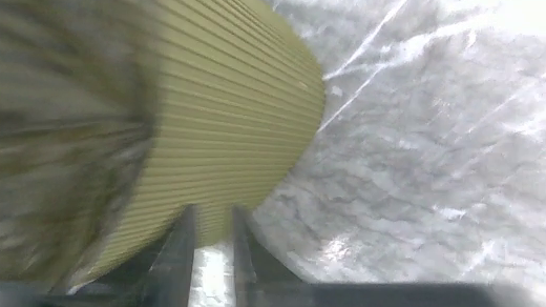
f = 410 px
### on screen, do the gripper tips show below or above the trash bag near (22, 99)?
below

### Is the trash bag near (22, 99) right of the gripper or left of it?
left

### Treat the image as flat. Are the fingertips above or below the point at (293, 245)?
above

